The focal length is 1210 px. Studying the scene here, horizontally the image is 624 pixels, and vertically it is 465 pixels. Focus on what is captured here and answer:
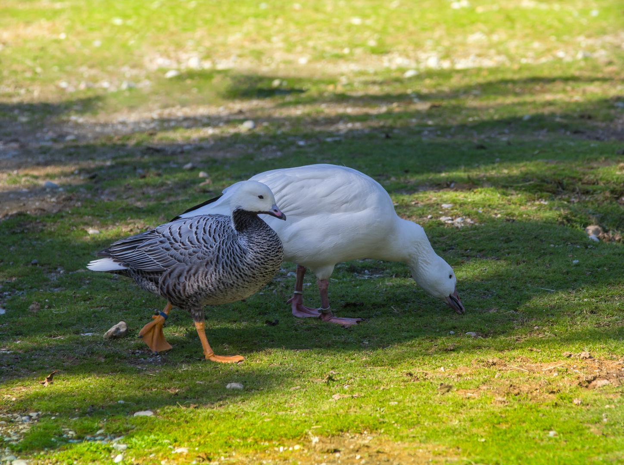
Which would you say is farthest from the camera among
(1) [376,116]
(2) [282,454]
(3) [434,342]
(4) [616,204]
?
(1) [376,116]

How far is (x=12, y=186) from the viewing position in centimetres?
1805

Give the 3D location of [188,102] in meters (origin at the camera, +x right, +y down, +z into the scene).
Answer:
(-2.78, -2.92, 27.06)

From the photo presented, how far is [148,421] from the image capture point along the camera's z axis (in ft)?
24.5

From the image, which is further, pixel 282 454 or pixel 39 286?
pixel 39 286

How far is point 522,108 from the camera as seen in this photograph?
23.6 metres

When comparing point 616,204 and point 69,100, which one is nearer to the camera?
point 616,204

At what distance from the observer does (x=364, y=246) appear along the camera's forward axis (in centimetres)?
1066

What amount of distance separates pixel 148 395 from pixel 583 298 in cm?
445

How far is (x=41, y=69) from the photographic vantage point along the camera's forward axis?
30922mm

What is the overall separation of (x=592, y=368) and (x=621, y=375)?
0.30 metres

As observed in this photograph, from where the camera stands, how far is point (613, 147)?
18766mm

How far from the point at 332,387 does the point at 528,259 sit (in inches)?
193

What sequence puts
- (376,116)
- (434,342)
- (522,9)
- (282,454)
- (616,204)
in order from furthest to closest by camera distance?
1. (522,9)
2. (376,116)
3. (616,204)
4. (434,342)
5. (282,454)

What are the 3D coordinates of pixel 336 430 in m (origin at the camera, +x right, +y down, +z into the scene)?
(0.14, 1.17, 7.12)

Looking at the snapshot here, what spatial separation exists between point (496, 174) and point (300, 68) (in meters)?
13.9

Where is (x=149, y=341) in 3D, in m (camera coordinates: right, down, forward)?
(-1.29, 0.87, 9.56)

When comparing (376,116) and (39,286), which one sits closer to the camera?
(39,286)

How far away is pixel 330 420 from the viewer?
7.32m

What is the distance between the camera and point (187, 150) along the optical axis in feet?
69.2

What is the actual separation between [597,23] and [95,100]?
15.1 meters

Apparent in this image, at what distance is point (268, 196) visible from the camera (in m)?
9.11

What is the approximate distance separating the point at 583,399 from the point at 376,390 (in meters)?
1.38
